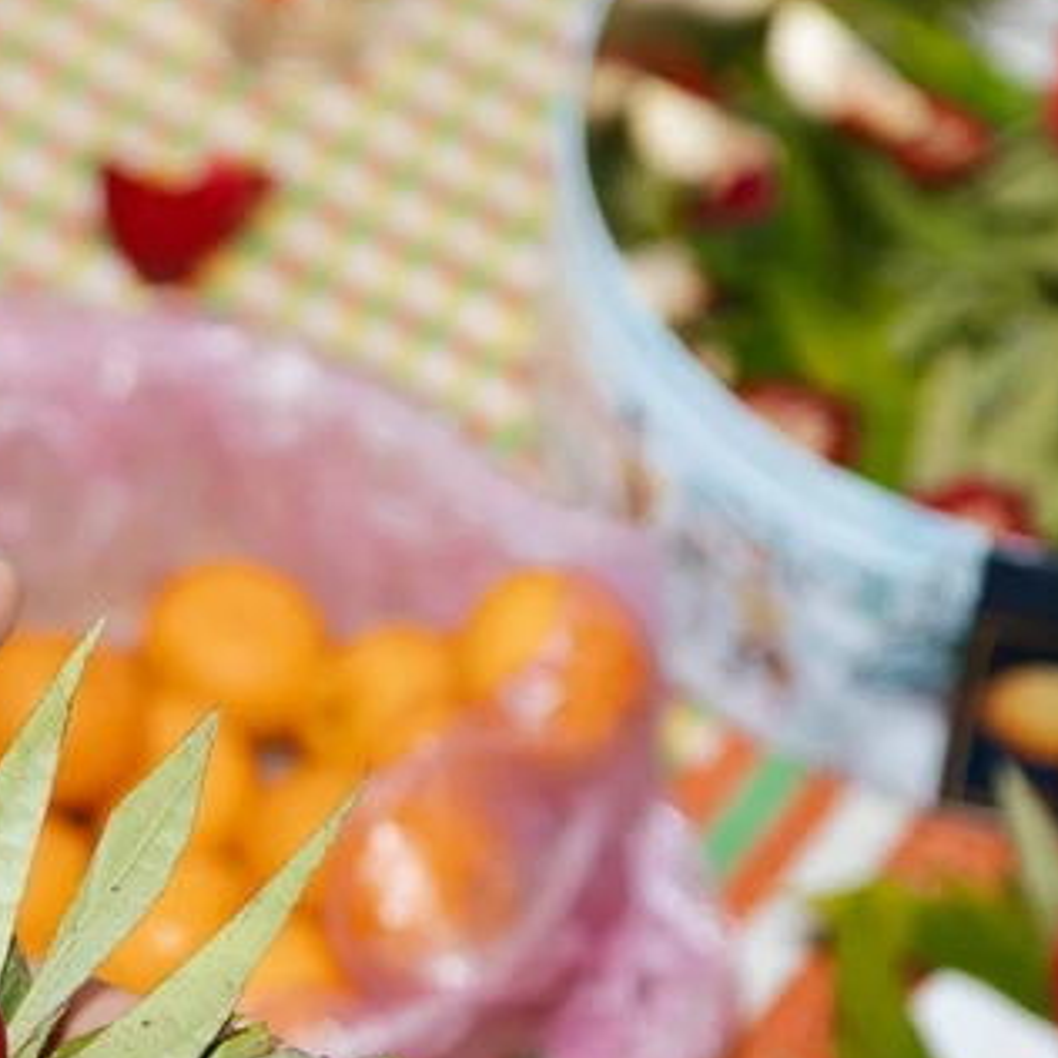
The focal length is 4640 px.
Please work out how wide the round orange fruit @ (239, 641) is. 46 millimetres
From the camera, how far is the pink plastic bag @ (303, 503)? 1225 millimetres
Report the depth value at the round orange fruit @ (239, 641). 1175 millimetres
